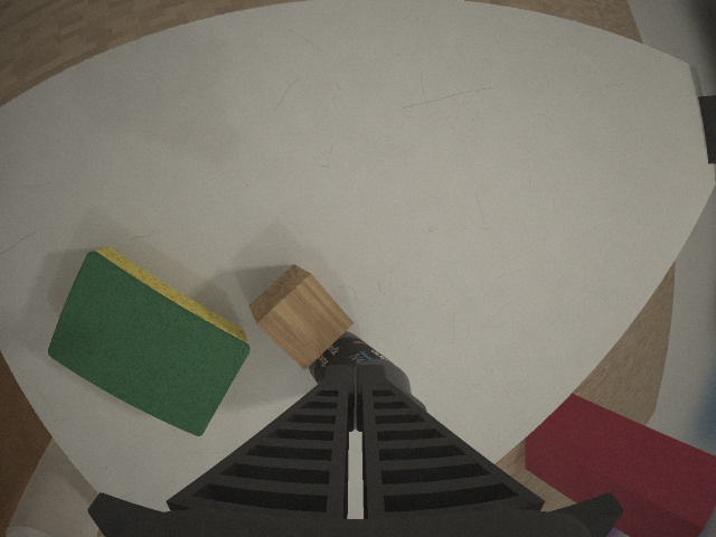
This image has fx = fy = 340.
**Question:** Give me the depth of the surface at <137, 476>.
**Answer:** Approx. 19.0 centimeters.

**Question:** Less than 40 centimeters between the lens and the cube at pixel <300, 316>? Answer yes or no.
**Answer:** Yes.

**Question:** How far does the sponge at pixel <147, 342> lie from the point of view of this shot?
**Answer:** Approx. 15.8 centimeters.

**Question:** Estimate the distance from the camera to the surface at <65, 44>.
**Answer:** Approx. 71.0 centimeters.

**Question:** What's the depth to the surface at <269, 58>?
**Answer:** Approx. 19.4 centimeters.

